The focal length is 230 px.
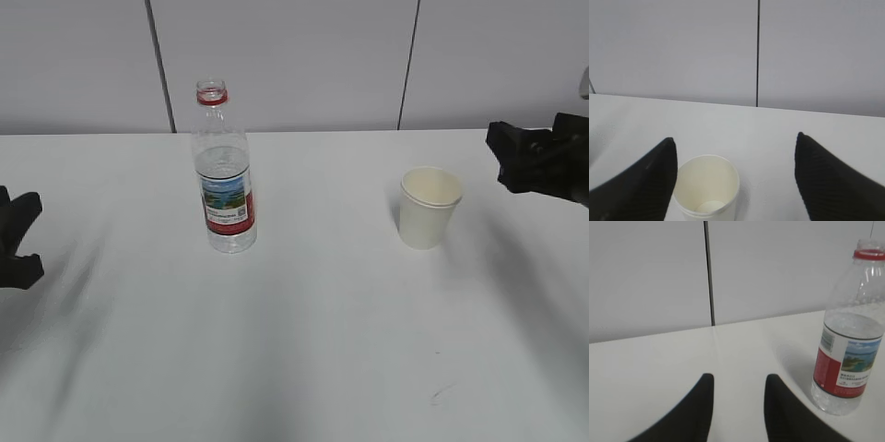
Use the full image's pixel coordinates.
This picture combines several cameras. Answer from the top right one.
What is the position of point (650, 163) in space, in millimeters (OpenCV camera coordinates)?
(-34, 24, 89)

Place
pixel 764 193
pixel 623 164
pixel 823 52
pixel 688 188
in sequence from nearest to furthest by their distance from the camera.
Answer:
1. pixel 688 188
2. pixel 764 193
3. pixel 623 164
4. pixel 823 52

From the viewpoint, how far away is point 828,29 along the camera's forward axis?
40.2 cm

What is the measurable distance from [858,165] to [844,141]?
2.21 inches

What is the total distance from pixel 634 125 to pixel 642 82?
0.380 feet

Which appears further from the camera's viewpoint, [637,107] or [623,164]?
[637,107]

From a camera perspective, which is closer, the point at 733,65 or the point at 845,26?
the point at 845,26

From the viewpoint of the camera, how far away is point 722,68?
1.564ft

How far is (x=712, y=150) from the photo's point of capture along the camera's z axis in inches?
15.82

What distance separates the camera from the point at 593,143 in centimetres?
42.6

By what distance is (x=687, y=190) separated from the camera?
27.4cm

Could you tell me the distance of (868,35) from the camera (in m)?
0.40

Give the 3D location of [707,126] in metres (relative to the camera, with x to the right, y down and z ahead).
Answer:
(-0.062, 0.049, 0.455)

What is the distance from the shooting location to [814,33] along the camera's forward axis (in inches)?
16.11

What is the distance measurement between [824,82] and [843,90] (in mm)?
45

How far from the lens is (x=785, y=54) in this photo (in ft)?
1.44

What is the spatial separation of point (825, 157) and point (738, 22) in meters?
0.37
